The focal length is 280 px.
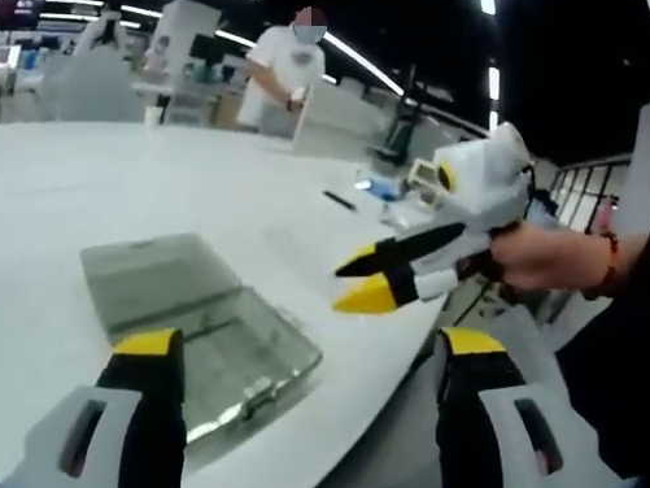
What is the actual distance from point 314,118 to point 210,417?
1.229 m

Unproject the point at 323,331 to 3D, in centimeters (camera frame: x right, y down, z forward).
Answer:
(-0.1, 11.2, 34.2)

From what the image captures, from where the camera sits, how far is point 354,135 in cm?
153.1

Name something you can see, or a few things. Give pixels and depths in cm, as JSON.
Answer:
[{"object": "dark pen", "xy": [341, 200], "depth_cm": 81.9}]

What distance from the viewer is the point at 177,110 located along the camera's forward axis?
2.484 m

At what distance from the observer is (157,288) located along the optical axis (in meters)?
0.258

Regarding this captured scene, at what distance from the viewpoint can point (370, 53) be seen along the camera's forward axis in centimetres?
416.5

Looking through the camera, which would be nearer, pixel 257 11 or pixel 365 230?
pixel 365 230

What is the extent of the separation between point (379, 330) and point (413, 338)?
0.189 ft

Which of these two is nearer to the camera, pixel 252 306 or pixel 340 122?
pixel 252 306

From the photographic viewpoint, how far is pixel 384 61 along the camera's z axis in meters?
4.339

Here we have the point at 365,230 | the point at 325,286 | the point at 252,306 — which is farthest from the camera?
the point at 365,230

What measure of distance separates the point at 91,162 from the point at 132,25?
4.860 m

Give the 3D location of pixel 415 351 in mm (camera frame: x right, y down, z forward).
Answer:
(132, 156, 363)

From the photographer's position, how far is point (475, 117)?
14.314 ft

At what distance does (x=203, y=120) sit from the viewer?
2787 millimetres

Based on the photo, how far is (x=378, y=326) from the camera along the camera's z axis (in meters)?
0.388

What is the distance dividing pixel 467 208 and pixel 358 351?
0.223 m
